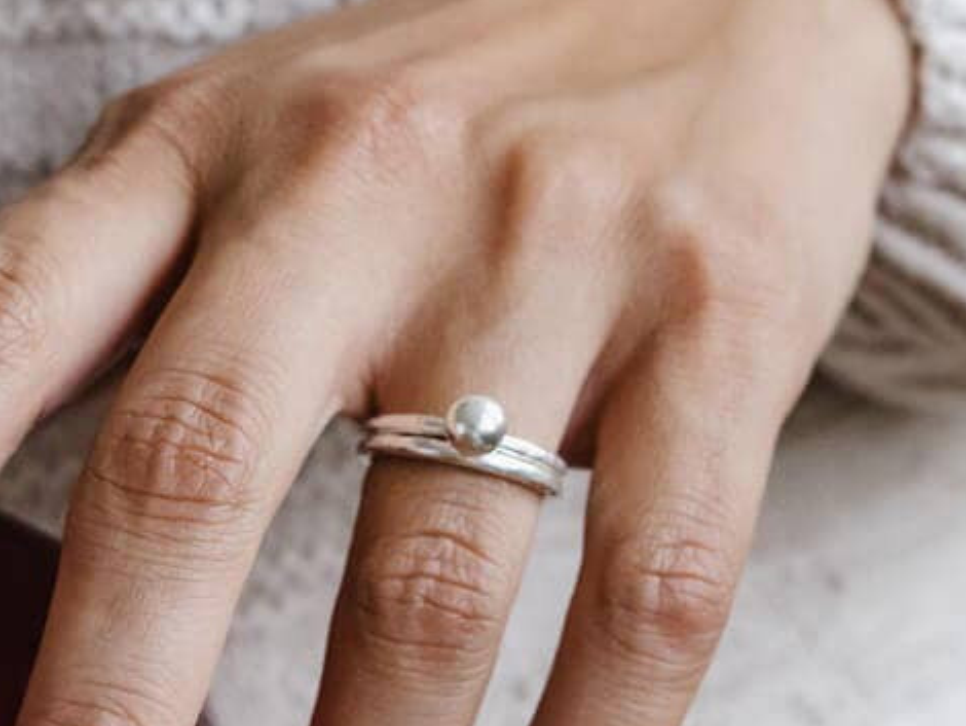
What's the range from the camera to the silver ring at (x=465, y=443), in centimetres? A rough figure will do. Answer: 30cm.
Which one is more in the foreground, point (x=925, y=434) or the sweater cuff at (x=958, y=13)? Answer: The sweater cuff at (x=958, y=13).
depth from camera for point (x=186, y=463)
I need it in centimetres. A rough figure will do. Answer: 29cm.
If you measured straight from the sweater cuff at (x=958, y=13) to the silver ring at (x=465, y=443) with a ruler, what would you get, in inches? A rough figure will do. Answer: 4in.
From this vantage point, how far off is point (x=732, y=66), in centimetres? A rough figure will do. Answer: 33cm.
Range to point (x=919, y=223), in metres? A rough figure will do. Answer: 0.37m.
